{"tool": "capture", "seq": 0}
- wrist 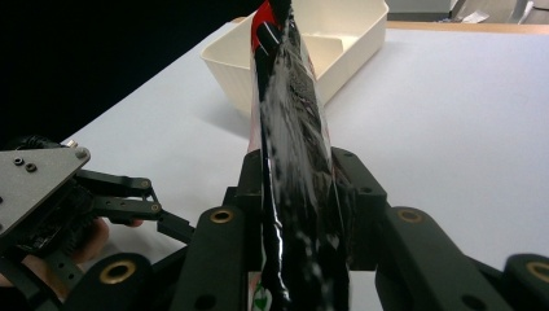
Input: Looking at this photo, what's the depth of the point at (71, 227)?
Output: Roughly 200 millimeters from the viewpoint.
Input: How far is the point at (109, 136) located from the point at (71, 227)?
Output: ~293 millimeters
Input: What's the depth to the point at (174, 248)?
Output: It's roughly 280 millimeters from the lens.
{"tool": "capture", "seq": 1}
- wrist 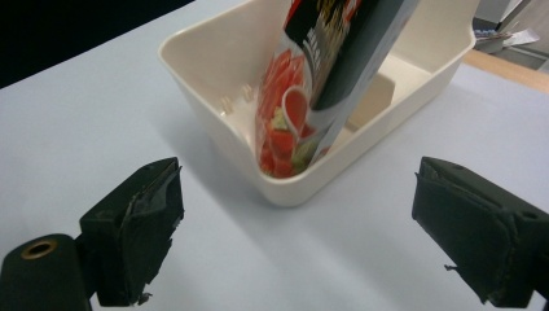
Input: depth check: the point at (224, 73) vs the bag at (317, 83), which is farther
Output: The point at (224, 73) is further away.
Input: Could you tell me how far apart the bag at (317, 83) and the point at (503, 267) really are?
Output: That's roughly 104 millimeters.
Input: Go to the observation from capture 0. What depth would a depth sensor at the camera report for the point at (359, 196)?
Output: Depth: 75 millimeters.
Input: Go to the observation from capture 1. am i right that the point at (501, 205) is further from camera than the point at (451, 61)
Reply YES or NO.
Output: NO
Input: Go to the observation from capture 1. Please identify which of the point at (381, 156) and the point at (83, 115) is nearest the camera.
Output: I'd say the point at (381, 156).
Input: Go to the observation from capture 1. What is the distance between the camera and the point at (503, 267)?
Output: I'd estimate 63 millimeters.
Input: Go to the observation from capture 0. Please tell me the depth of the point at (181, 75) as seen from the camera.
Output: Approximately 530 millimeters.
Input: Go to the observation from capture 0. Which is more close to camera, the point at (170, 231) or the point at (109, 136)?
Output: The point at (170, 231), by the look of it.
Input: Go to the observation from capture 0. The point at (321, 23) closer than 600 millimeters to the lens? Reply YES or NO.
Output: YES
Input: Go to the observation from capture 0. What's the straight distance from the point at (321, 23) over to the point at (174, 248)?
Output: Close to 404 millimeters.
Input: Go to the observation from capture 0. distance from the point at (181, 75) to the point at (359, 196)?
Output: About 520 millimeters.
